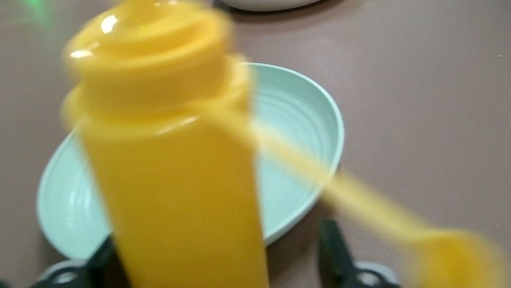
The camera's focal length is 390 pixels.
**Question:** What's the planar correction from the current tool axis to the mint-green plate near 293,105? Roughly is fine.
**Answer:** Right by 4 cm, up by 3 cm.

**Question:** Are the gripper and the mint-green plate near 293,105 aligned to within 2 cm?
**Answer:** No.

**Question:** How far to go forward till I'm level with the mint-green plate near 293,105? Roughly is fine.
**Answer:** About 14 cm.

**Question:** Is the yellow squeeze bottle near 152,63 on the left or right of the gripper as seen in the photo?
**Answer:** Left.

